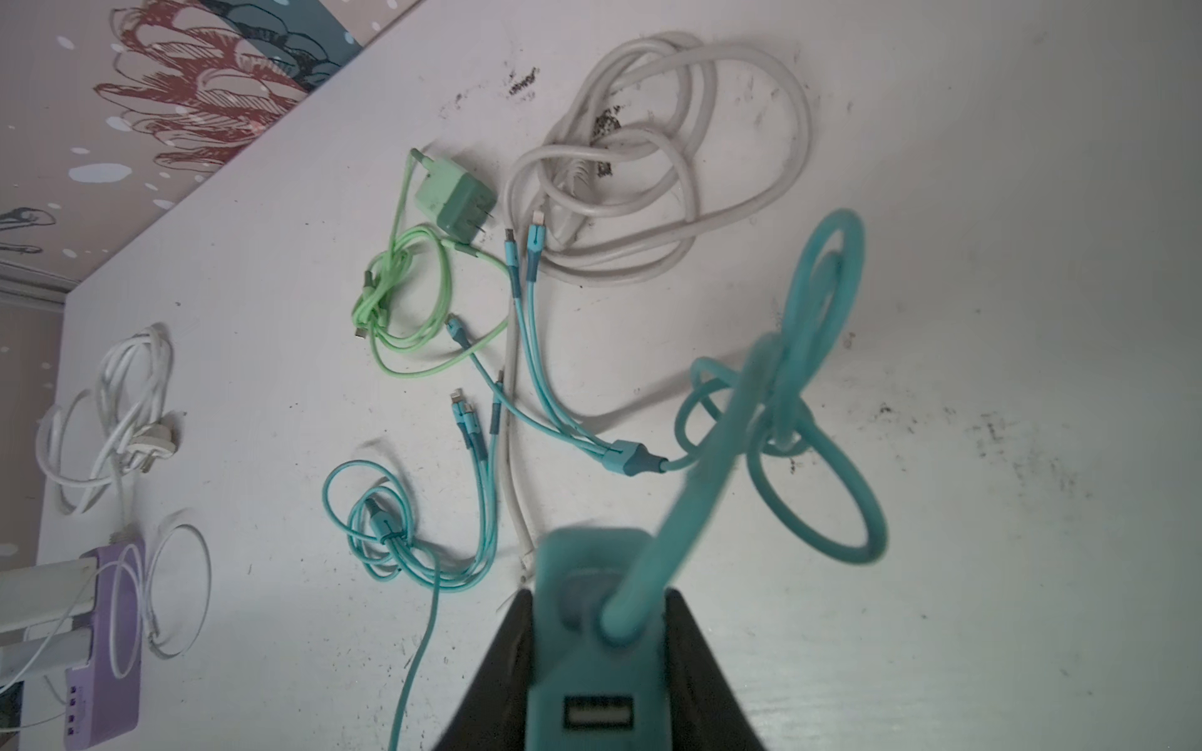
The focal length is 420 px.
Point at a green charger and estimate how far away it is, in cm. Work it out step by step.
Location: (457, 201)
Endpoints: (426, 215), (463, 168)
Span in pixels = √((463 - 426)² + (215 - 168)²) = 60 px
Actual span ≈ 4.0 cm
Distance = focal length · actual span / span in pixels = 420 · 4.0 / 60 = 28.0 cm
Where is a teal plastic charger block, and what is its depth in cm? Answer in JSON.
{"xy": [598, 686], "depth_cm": 7.2}
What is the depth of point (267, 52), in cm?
43.2
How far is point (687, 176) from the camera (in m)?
0.24
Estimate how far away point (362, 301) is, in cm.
32.6
